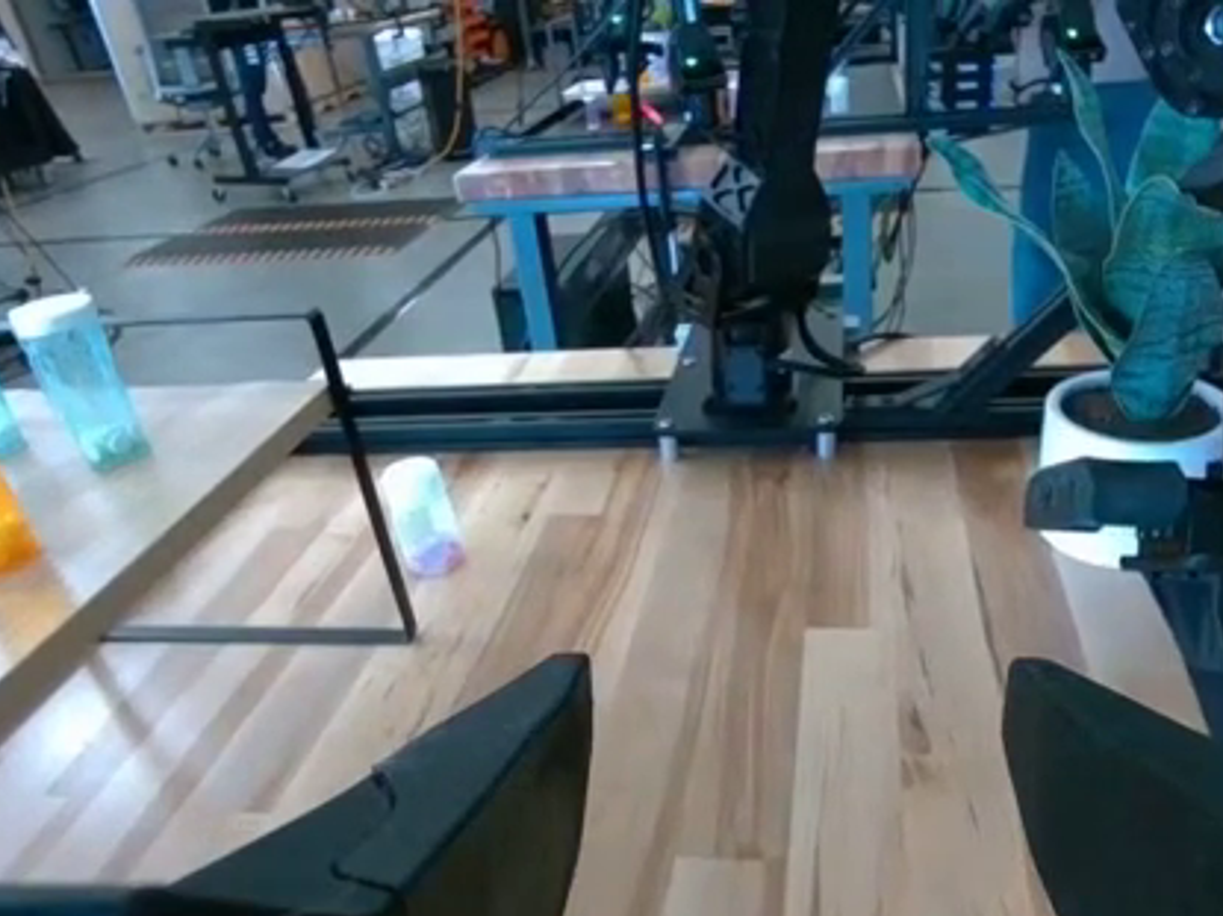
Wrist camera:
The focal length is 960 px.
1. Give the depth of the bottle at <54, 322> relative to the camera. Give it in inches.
13.8 inches
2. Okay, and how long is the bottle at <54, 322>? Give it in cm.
6.7 centimetres
